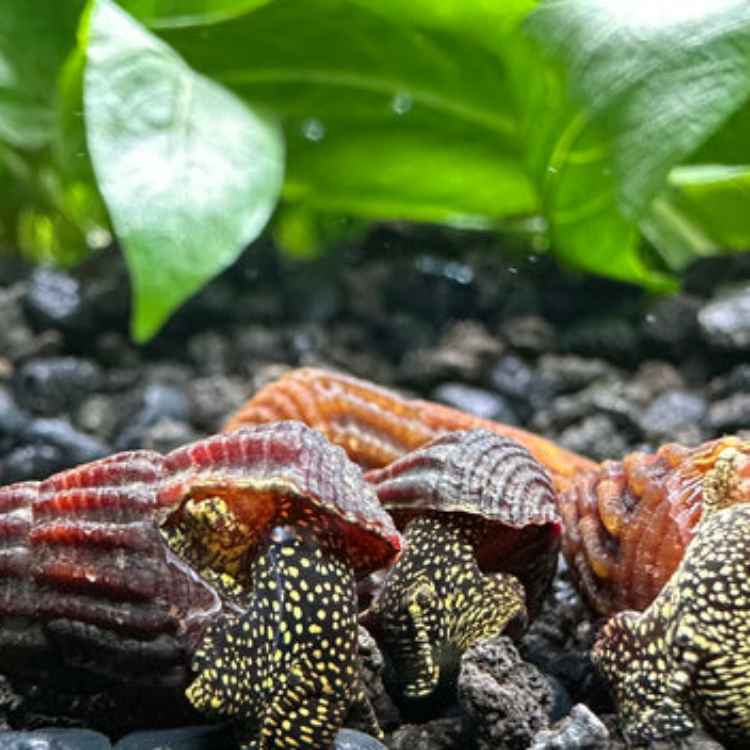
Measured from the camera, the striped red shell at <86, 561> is 131 mm away.
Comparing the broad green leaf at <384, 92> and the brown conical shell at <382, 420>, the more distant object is the broad green leaf.
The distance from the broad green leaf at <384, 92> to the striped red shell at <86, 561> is 109 mm.
